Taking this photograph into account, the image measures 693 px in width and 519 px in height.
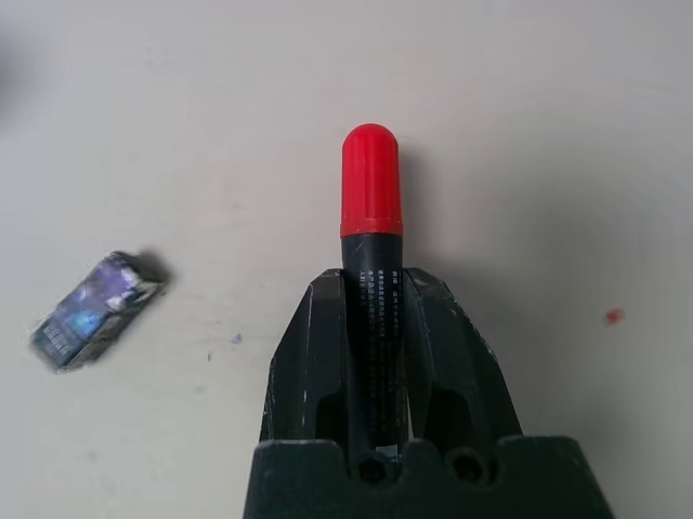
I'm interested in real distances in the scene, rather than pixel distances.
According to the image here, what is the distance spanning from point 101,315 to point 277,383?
0.290 ft

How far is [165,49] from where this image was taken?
0.567ft

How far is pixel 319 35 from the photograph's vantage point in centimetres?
16.9

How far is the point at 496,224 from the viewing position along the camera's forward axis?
6.03 inches

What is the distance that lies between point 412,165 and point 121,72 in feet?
0.41

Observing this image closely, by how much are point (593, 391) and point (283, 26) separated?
0.583 ft

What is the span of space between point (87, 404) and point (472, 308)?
0.14 meters

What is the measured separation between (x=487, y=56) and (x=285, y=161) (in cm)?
8.8

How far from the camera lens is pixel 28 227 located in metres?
0.17

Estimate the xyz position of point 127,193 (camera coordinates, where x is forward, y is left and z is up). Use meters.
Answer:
(0.166, 0.083, 0.026)

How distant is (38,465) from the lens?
15.3 centimetres

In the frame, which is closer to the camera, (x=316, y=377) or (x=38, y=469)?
(x=316, y=377)

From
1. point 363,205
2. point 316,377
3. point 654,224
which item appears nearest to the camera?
point 316,377

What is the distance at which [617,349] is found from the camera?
0.469 ft

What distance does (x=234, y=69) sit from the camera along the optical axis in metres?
0.17

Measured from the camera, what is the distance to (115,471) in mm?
151

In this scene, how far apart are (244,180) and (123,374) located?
0.09 meters

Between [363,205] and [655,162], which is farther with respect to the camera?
[655,162]

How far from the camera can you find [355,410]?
0.371ft

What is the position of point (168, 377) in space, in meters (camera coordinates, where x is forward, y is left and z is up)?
(0.154, 0.062, -0.043)

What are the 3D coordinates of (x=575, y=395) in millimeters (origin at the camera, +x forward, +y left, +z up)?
(142, -79, -46)

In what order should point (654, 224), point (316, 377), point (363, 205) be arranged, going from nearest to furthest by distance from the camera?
1. point (316, 377)
2. point (363, 205)
3. point (654, 224)
